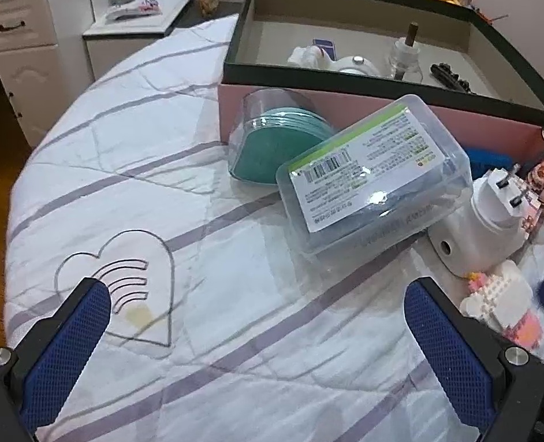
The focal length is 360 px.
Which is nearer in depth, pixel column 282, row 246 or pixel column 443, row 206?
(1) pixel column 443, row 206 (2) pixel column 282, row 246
(1)
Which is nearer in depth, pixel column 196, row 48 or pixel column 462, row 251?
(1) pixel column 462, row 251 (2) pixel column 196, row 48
(1)
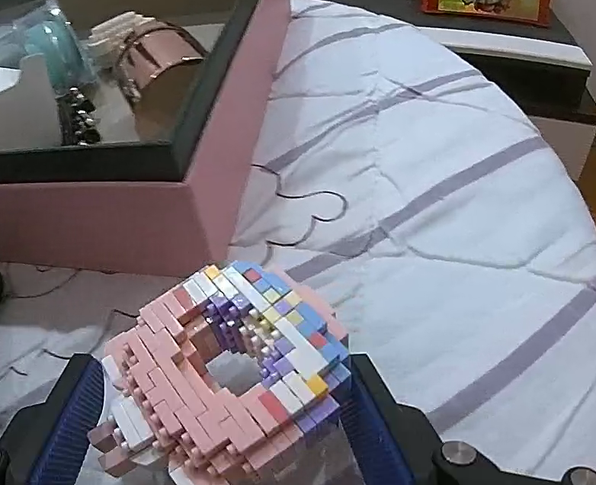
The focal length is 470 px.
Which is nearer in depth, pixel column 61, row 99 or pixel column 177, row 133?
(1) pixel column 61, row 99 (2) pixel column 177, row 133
(2)
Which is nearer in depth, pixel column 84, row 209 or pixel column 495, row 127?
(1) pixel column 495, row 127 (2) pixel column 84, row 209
(2)
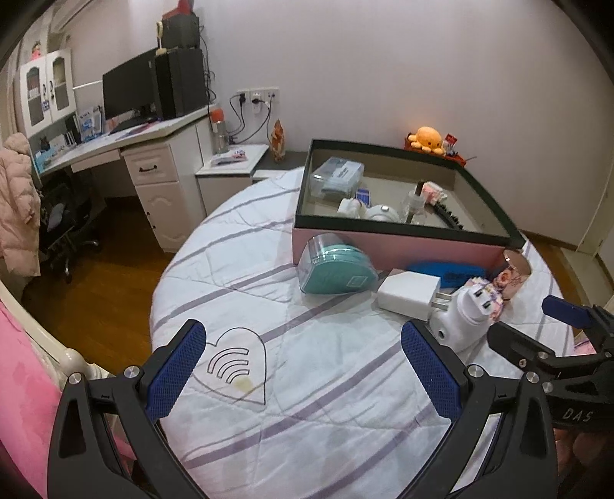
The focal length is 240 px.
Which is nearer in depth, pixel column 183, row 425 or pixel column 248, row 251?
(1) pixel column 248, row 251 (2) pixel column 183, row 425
(2)
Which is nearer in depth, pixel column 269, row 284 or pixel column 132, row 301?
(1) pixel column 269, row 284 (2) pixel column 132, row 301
(1)
